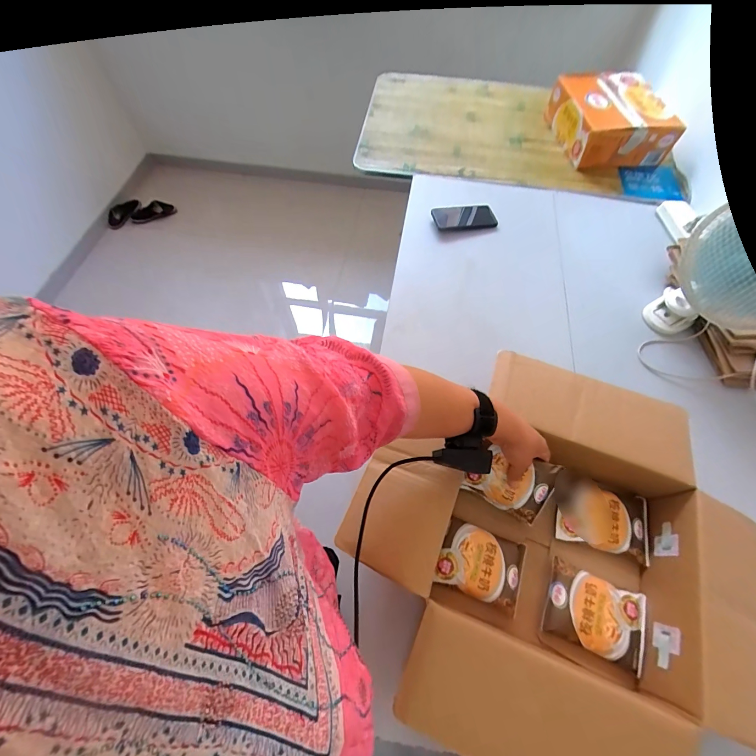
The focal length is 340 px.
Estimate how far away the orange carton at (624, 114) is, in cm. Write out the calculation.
Edge pixels: (547, 123), (684, 123)
Physical size across the line of sight ≈ 40.5 cm
Size in the image = 684 - 547 = 137 px
Depth = focal length * physical size / size in the image = 340 * 40.5 / 137 = 100.5 cm
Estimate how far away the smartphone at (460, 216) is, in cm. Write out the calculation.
Edge pixels: (432, 220), (495, 215)
Physical size across the line of sight ≈ 15.8 cm
Size in the image = sqrt((495 - 432)^2 + (220 - 215)^2) = 63 px
Depth = focal length * physical size / size in the image = 340 * 15.8 / 63 = 85.3 cm
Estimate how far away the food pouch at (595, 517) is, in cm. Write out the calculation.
Edge pixels: (559, 469), (648, 566)
Physical size across the line of sight ≈ 21.1 cm
Size in the image = sqrt((648 - 559)^2 + (566 - 469)^2) = 132 px
Depth = focal length * physical size / size in the image = 340 * 21.1 / 132 = 54.3 cm
